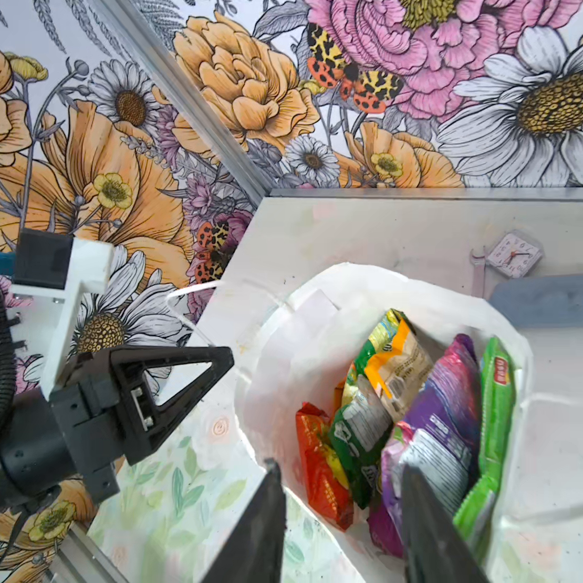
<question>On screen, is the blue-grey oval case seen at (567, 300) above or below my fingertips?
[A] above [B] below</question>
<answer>[A]</answer>
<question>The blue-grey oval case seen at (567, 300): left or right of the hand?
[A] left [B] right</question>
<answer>[B]</answer>
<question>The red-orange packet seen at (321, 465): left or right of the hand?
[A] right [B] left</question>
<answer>[B]</answer>
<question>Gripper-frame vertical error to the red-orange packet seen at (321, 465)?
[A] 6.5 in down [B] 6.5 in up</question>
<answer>[A]</answer>
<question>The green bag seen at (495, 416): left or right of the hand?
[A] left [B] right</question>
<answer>[B]</answer>
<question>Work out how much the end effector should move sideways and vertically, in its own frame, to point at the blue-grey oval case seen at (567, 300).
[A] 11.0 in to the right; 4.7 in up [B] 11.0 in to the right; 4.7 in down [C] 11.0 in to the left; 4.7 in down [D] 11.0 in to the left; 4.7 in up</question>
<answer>[B]</answer>
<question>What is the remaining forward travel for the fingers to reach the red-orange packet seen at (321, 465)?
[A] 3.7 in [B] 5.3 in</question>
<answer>[B]</answer>
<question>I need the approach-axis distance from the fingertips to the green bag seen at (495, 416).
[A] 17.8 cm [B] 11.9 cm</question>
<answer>[B]</answer>
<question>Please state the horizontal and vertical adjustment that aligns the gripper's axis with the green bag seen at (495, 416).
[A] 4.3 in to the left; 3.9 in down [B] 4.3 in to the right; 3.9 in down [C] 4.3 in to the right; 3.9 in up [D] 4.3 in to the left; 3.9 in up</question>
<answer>[B]</answer>
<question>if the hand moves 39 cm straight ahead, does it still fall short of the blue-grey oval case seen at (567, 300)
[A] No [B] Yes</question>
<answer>[A]</answer>
